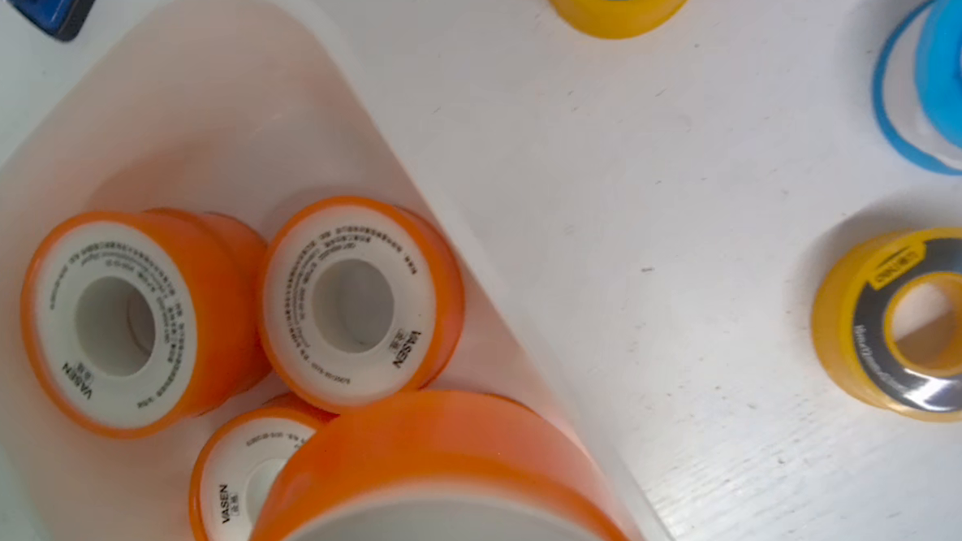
<question>Does the orange sealing tape spool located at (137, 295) have a width larger than 10 centimetres? Write 1 for yes and 0 for no.</question>
<answer>0</answer>
<question>Holding the camera still, in which sideways direction must the orange sealing tape spool be moved to be centred in the image?</question>
<answer>right</answer>
